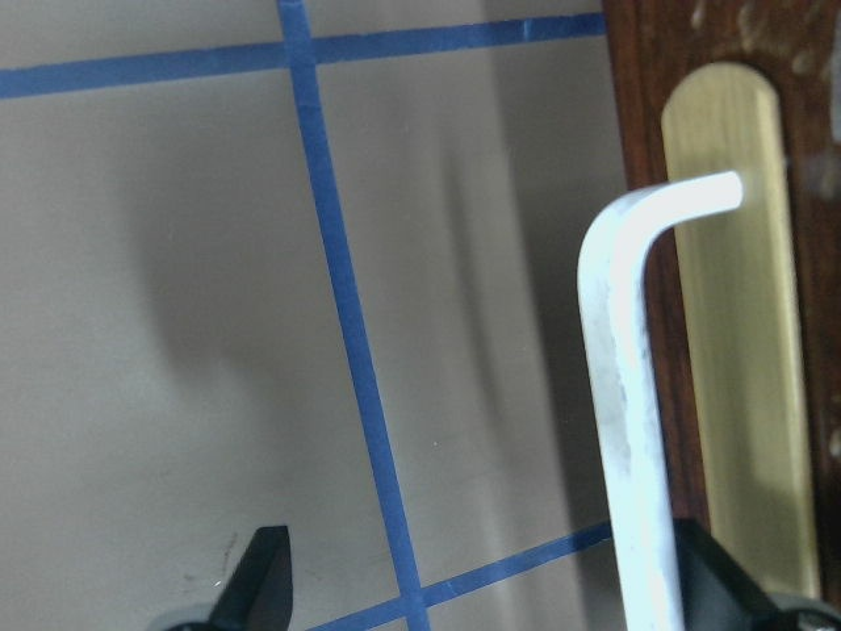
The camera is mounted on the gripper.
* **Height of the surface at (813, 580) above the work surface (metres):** 0.15
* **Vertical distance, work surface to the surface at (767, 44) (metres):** 0.14
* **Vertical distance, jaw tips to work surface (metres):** 0.11
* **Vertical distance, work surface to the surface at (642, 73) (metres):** 0.10
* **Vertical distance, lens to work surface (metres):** 0.25
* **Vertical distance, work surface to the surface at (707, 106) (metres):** 0.13
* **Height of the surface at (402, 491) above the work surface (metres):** 0.00
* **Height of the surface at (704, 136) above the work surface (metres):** 0.13
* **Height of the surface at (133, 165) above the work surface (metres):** 0.00
